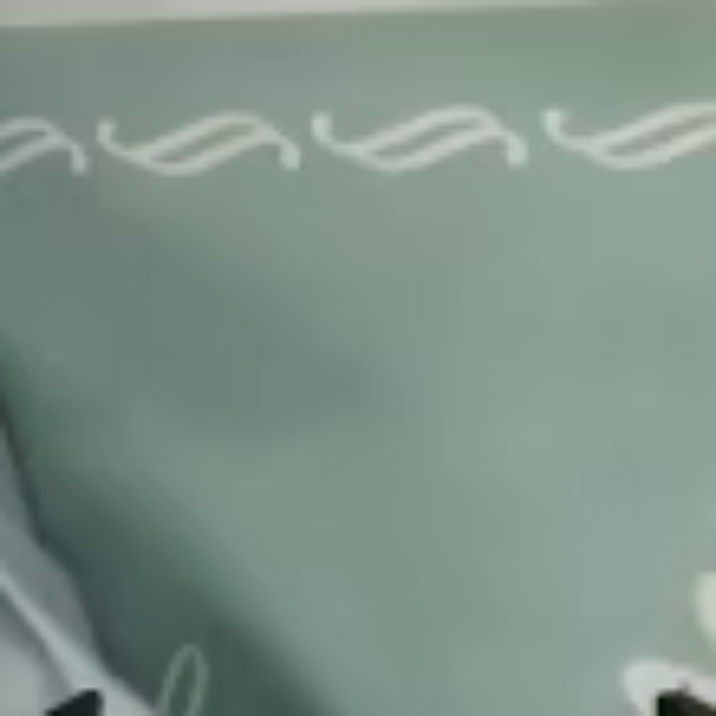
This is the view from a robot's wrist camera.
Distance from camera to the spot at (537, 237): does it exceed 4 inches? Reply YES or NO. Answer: YES.
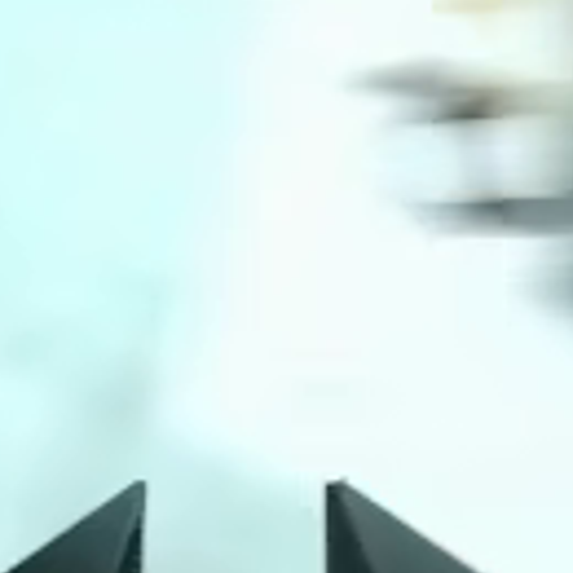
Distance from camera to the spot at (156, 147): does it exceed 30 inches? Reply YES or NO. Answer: NO.
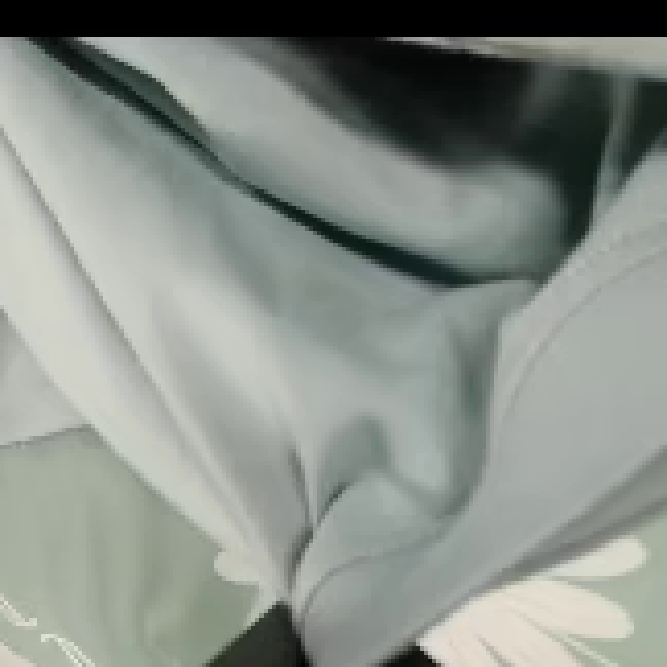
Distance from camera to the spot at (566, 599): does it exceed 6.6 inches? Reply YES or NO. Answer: YES.
